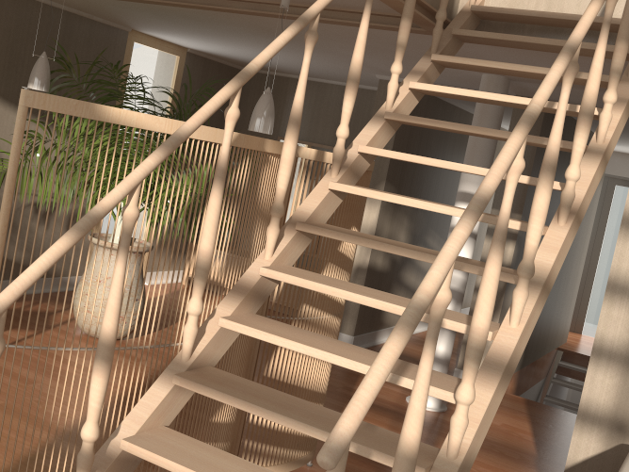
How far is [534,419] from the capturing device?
6342 millimetres

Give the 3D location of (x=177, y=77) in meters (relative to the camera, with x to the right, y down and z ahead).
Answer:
(-1.35, -1.56, 8.15)

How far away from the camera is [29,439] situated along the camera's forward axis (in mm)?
4024

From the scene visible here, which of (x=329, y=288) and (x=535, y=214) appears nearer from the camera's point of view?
(x=535, y=214)

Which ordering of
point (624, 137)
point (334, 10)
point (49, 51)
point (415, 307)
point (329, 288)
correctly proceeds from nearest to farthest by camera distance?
point (415, 307)
point (329, 288)
point (334, 10)
point (49, 51)
point (624, 137)

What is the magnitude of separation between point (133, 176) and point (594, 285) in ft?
31.7

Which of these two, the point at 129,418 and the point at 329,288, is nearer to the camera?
the point at 129,418

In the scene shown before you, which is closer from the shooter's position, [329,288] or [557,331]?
[329,288]

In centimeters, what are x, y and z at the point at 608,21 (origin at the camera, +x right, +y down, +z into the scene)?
(104, -76, 297)

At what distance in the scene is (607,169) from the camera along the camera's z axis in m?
10.9

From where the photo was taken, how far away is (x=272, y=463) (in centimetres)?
395

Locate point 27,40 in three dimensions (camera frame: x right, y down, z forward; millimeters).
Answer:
(-2236, -1527, 6391)

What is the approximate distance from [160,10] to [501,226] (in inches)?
165

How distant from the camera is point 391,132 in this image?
12.5ft

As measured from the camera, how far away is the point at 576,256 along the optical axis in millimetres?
9492

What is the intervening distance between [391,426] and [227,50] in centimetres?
388

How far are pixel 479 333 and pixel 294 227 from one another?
3.62 ft

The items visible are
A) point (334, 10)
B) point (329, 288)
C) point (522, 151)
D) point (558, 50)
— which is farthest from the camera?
point (334, 10)

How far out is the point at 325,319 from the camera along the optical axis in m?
4.05

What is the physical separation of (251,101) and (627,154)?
499 centimetres

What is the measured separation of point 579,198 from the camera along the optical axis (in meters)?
3.14

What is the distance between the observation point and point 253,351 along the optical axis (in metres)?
3.77

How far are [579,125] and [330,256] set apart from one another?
138cm
